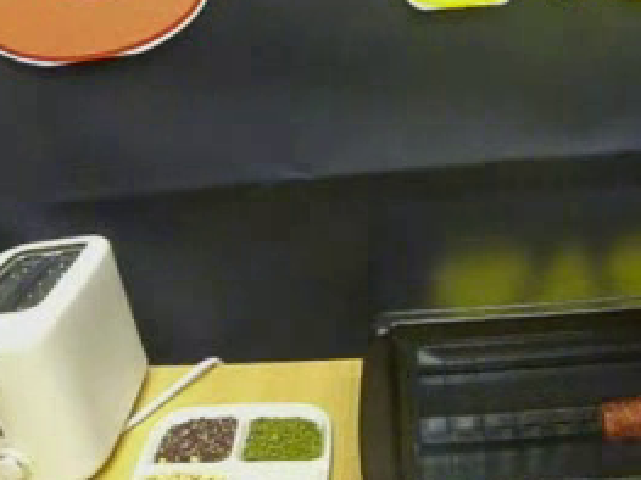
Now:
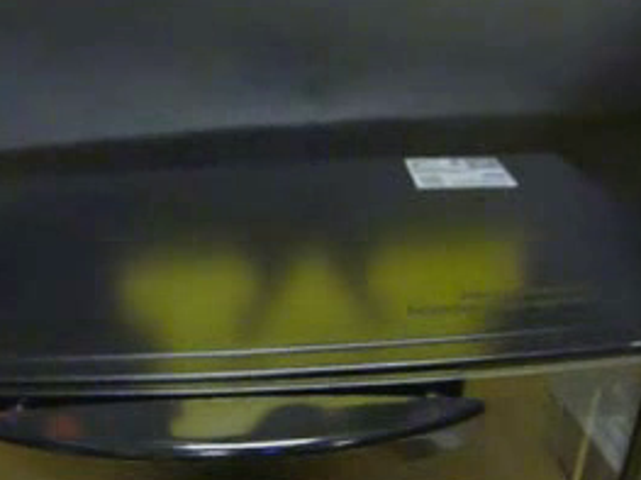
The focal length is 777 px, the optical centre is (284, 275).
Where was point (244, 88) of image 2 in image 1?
[532, 128]
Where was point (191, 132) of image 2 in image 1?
[494, 160]
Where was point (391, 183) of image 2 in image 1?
out of view
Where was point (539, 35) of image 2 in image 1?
out of view
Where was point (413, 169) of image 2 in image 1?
out of view
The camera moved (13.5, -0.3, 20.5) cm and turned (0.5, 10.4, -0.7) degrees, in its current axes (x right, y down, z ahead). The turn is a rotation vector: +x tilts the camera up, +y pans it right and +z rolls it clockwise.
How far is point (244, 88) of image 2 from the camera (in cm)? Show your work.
Same point in image 1: (532, 128)
Lens distortion: too large to triangulate
Depth by eye: about 52.9 cm
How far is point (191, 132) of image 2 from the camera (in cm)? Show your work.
Same point in image 1: (494, 160)
Lens distortion: too large to triangulate
Depth by eye: about 53.4 cm
